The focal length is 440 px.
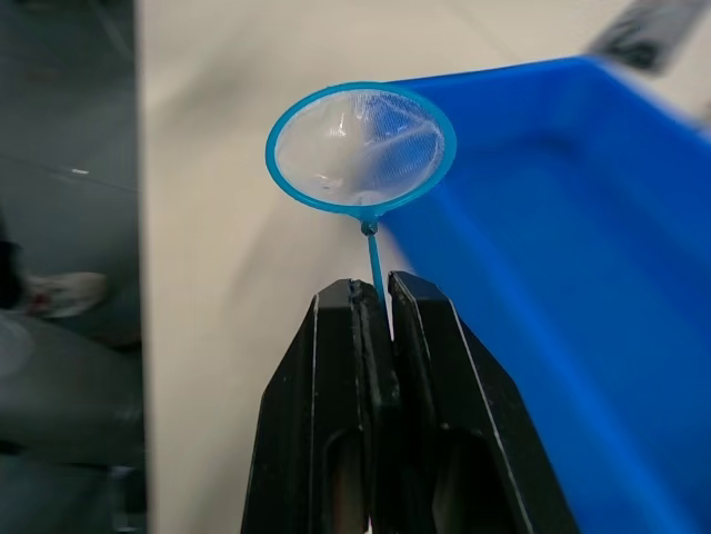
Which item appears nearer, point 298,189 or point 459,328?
point 459,328

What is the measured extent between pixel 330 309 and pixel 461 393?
0.03m

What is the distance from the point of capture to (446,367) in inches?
2.49

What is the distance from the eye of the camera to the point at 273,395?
6.4cm

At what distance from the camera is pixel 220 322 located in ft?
0.81

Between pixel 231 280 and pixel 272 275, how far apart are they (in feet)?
0.08

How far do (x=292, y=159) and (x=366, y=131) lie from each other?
0.03 m

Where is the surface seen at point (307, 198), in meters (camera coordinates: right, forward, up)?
(-0.017, 0.152, 0.023)

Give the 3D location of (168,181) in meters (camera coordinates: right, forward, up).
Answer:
(-0.136, 0.314, 0.059)

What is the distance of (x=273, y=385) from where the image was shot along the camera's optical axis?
6.5 centimetres

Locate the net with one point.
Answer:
(361,146)

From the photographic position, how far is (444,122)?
164 mm

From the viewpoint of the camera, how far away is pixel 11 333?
318 mm

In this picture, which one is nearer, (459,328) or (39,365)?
(459,328)

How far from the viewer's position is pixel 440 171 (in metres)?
0.15

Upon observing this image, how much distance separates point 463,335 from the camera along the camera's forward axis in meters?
0.07

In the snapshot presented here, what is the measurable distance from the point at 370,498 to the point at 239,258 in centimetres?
22.9
